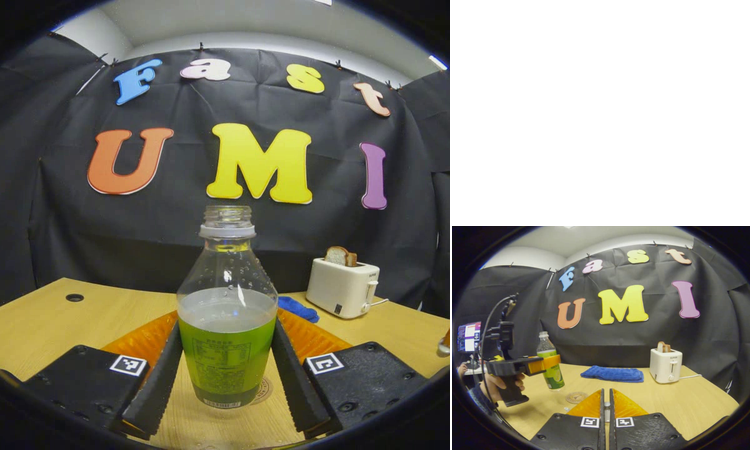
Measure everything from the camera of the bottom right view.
Input: How much more depth does the spot at pixel x=648, y=272 have than the round cork coaster located at x=576, y=397?
Output: 26.5cm.
Input: Report the depth value at the spot at pixel x=660, y=325.
Output: 57.2cm.
Input: From the camera, how far is the spot at pixel x=629, y=376?
Output: 49.6cm.
Input: Depth of the spot at pixel x=572, y=369 from the viewer?
Output: 71.1cm.
Input: Is the spot at pixel x=608, y=263 less than 40cm out from the lens? Write 1 for yes and 0 for no.
Output: 0
